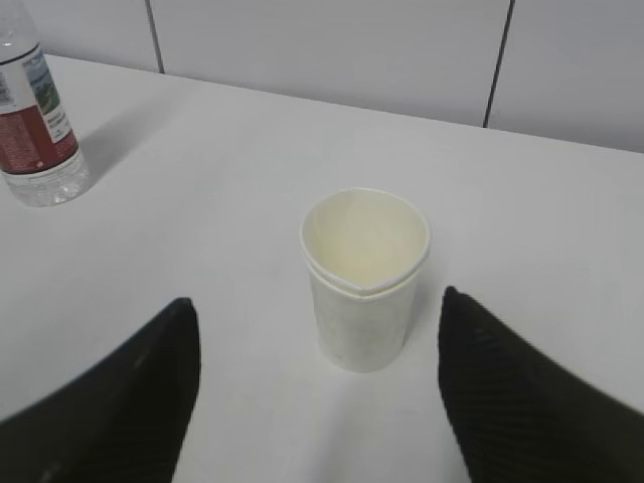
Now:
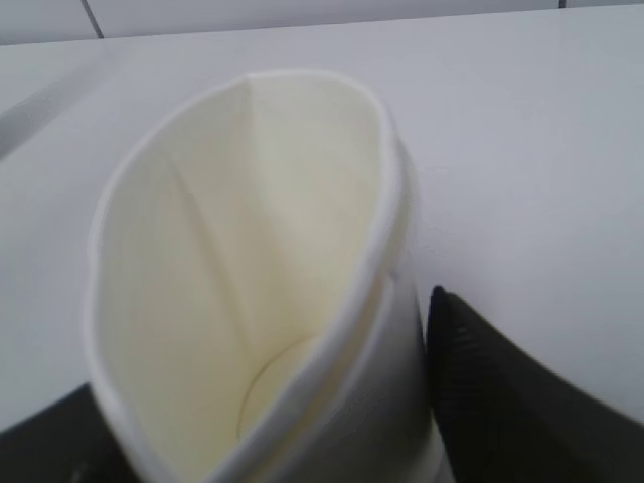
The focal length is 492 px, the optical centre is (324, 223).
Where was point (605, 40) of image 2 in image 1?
[503, 156]
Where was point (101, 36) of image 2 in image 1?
[162, 71]
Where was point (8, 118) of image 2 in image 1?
[106, 131]
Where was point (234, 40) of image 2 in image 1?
[272, 102]
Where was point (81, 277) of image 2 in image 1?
[201, 251]
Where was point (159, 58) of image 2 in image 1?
[217, 105]
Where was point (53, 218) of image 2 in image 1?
[171, 213]
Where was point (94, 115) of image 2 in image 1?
[177, 142]
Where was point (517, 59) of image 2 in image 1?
[453, 159]
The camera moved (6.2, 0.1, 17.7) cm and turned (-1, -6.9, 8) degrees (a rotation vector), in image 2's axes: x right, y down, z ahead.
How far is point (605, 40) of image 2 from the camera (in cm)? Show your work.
Same point in image 1: (503, 156)
Lens distortion: small
Without the rotation = (503, 156) rotated by (1, 6.9, -8) degrees = (561, 114)
Parallax in y = 114 - 40 = 74 px
Pixels from centre = 114 - 223 = -109 px
Depth = (focal length * move down - pixels from centre * move ahead) / parallax = (492 * 0.1 - (-109) * 17.7) / 74 = (49.2 - (-1929.3)) / 74 = 1978.5 / 74 = 26.7 cm
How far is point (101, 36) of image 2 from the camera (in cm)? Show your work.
Same point in image 1: (162, 71)
Lens distortion: small
Without the rotation = (162, 71) rotated by (1, 6.9, -8) degrees = (205, 86)
Parallax in x = 205 - 101 = 104 px
Pixels from centre = 205 - 324 = -119 px
Depth = (focal length * move right - pixels from centre * move ahead) / parallax = (492 * 6.2 - (-119) * 17.7) / 104 = (3050.4 - (-2106.3)) / 104 = 5156.7 / 104 = 49.6 cm
